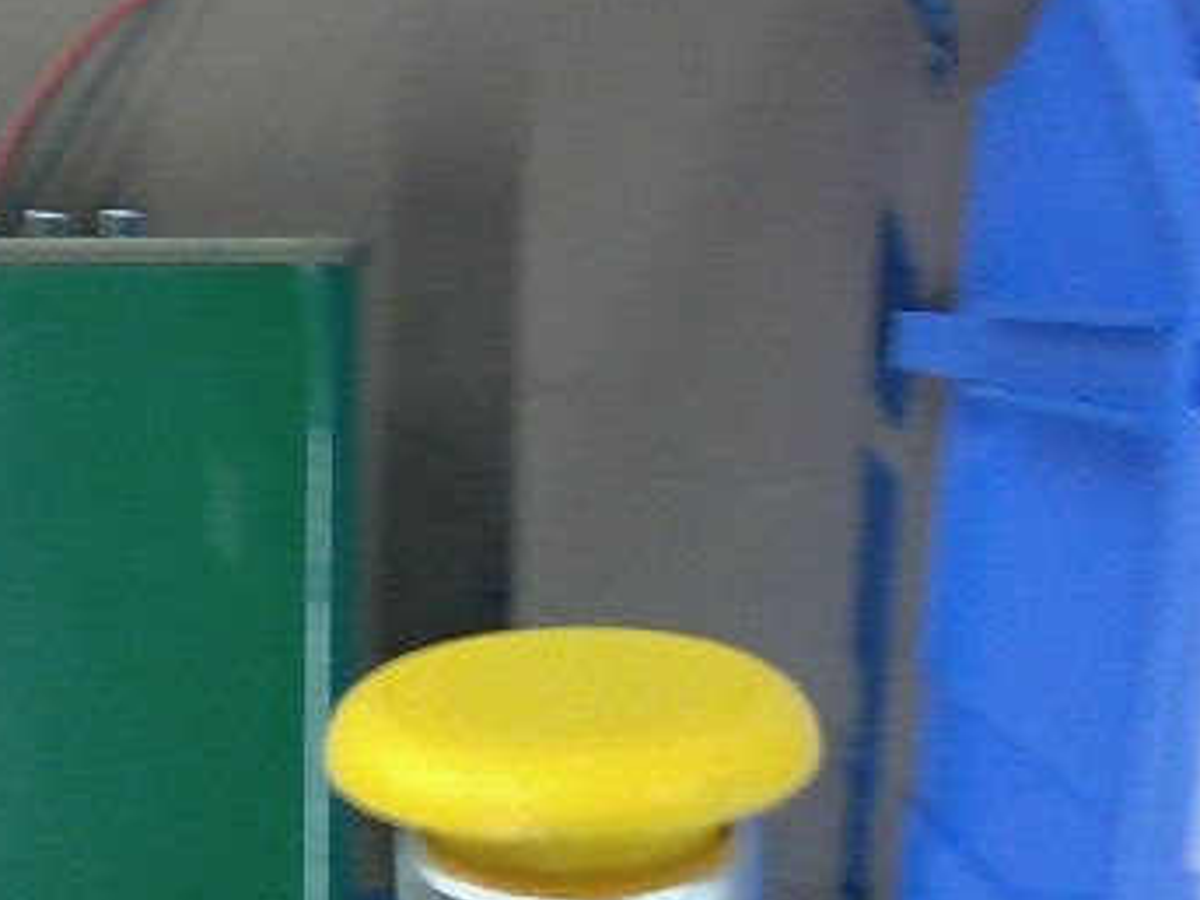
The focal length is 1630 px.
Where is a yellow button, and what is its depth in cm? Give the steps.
Location: (554, 754)
Endpoints: (330, 770), (816, 742)
Size in the image = sqrt((816 - 330)**2 + (770 - 742)**2) = 487 px
Physical size ~ 4.0 cm
Depth = focal length * physical size / size in the image = 1630 * 4.0 / 487 = 13.4 cm
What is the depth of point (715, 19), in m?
0.369
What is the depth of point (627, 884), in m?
0.126
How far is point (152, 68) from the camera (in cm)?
36.5
